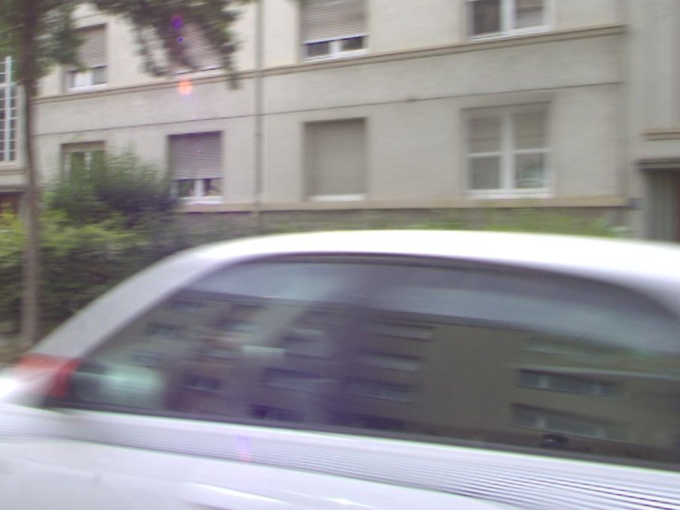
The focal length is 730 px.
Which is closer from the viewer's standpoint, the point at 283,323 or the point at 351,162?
the point at 283,323

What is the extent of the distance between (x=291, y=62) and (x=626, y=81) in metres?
6.61

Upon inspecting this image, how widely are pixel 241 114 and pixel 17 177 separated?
24.8 feet

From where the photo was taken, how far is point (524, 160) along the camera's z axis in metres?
14.8

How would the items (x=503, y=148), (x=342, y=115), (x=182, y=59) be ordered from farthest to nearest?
(x=342, y=115) > (x=503, y=148) > (x=182, y=59)

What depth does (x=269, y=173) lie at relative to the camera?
16642mm

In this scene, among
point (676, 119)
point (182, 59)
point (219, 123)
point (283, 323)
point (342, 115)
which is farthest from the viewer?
point (219, 123)

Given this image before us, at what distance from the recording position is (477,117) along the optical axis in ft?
49.7

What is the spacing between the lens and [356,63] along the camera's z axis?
15.7 metres

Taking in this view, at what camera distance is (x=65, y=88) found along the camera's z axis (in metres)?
18.9

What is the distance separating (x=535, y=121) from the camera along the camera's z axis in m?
14.8

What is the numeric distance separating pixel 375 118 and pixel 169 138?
5.26 metres

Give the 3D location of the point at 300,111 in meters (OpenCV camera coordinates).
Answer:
(-0.90, -3.09, 16.32)

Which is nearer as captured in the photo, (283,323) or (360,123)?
(283,323)

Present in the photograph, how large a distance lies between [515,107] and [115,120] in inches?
383

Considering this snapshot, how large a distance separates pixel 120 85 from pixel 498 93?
368 inches

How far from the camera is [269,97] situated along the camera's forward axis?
652 inches

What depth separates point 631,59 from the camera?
14088 mm

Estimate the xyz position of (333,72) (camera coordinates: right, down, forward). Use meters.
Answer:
(-0.18, -3.83, 16.01)

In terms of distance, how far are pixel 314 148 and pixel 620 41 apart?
616cm

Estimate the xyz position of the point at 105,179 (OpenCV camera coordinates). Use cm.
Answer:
(-420, -131, 1263)

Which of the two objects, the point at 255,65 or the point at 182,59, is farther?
the point at 255,65

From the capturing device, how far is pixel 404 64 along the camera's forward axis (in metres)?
15.4
